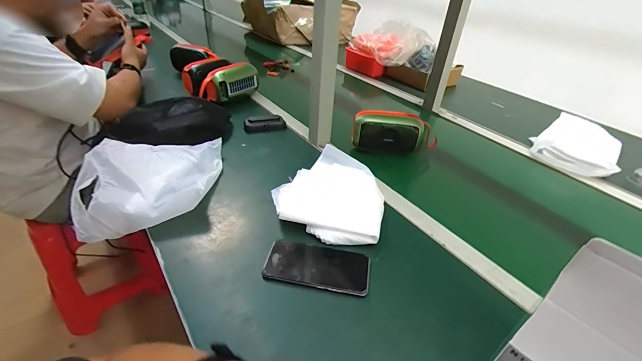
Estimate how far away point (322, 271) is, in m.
0.473
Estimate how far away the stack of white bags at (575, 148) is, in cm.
84.6
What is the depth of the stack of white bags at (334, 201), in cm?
58.6
